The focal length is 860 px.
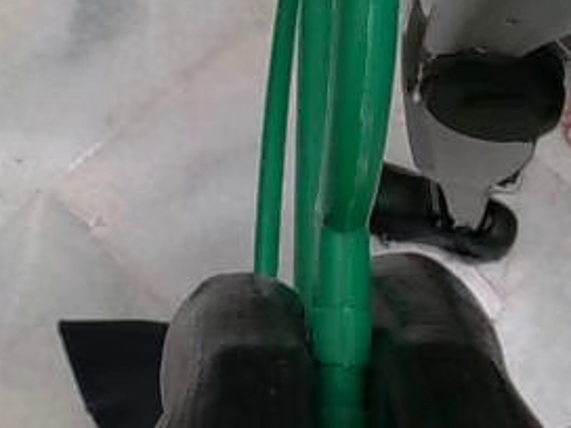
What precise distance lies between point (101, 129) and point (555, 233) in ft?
1.469

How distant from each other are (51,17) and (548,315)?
0.556 meters

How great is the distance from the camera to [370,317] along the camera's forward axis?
0.254ft

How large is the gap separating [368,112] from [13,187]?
0.757 m

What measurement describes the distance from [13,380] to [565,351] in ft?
1.691

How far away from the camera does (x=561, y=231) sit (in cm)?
83.0

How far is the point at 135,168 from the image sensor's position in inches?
31.35

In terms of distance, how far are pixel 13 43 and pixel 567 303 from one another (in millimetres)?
586

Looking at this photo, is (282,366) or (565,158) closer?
(282,366)

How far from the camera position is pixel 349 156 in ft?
0.239

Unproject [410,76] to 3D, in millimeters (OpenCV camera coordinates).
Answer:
(74, -82, 513)

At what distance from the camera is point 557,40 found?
1.407 feet

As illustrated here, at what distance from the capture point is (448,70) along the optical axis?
1.518ft

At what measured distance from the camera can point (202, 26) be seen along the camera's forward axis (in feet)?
2.725

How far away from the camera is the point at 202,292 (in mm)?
88

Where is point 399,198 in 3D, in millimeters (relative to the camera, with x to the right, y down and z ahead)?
(102, -14, 771)

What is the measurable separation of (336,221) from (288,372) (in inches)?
0.56

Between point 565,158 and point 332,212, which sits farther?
point 565,158

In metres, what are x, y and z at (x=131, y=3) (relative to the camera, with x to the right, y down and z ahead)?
(-0.151, -0.204, 0.828)

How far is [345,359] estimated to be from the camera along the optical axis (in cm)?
7.5
